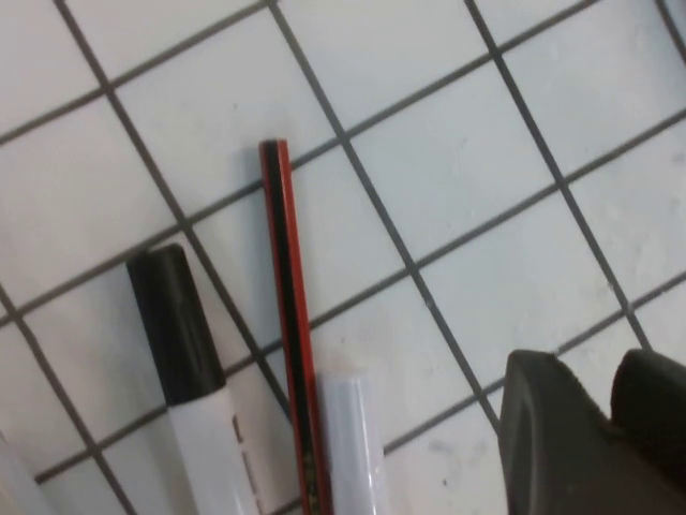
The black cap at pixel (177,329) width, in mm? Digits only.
14
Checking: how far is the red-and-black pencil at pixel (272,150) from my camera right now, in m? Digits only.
0.166
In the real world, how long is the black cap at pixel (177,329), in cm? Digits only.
3.7
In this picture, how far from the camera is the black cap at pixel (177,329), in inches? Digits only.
6.2
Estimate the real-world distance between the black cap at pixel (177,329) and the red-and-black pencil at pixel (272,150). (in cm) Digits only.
5.1
